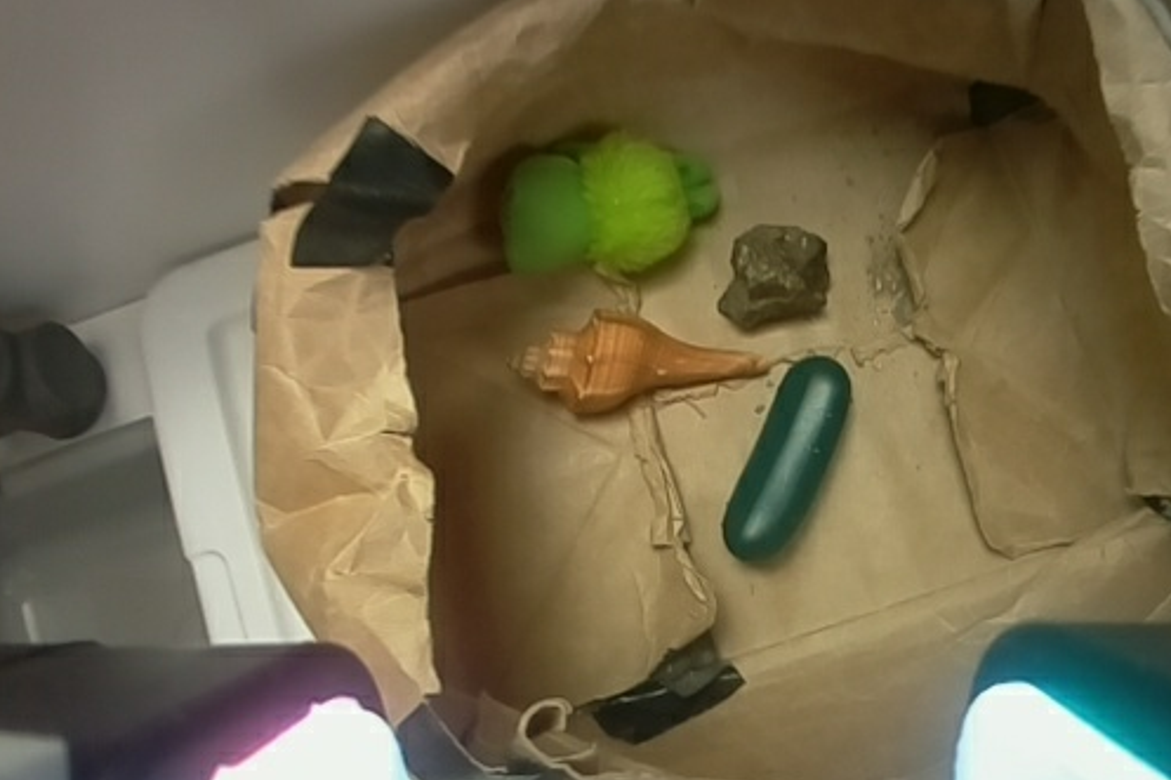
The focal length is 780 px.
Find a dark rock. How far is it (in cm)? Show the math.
Position in the image: (781, 272)
Opposite edges: (773, 227), (773, 319)
Span in the image = 319 - 227 = 92 px
Physical span ~ 3.1 cm
Depth = focal length * physical span / span in the image = 780 * 3.1 / 92 = 26.3 cm
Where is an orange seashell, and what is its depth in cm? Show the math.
Position in the image: (613, 359)
Opposite edges: (628, 314), (646, 390)
Span in the image = sqrt((646 - 628)**2 + (390 - 314)**2) = 78 px
Physical span ~ 2.6 cm
Depth = focal length * physical span / span in the image = 780 * 2.6 / 78 = 26.0 cm
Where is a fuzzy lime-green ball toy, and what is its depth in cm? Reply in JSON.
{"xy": [613, 201], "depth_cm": 25.0}
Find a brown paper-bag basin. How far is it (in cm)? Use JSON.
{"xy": [1054, 319], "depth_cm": 27.0}
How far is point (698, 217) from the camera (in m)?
0.285
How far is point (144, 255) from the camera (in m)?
0.276
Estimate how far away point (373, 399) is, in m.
0.170
